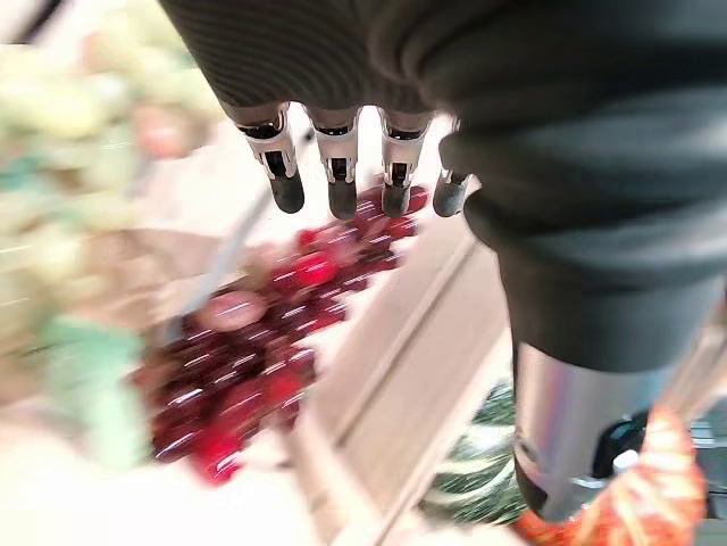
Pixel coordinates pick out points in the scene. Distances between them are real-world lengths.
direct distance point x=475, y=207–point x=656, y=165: 24 mm
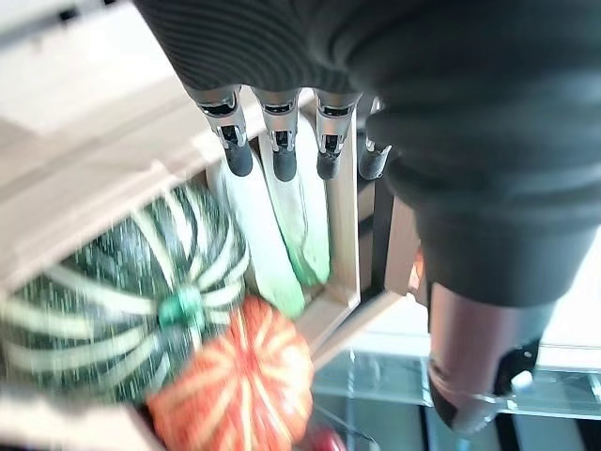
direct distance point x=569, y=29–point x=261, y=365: 369 mm
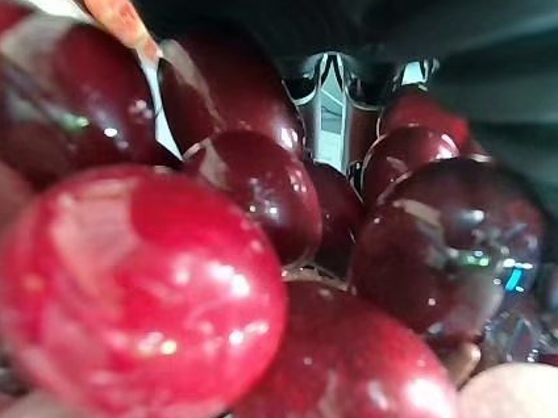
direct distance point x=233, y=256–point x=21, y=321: 29 mm
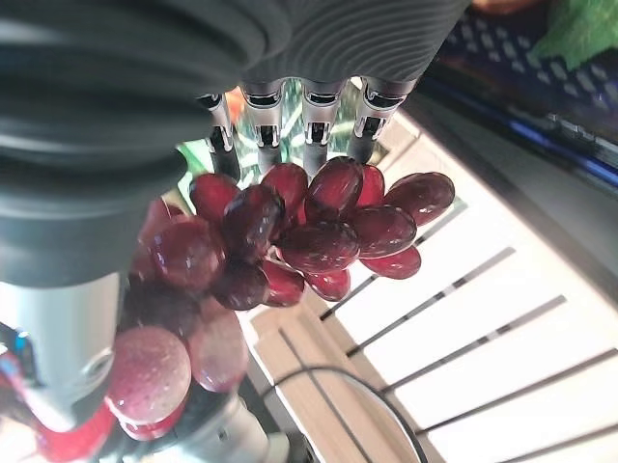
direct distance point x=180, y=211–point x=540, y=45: 402 mm
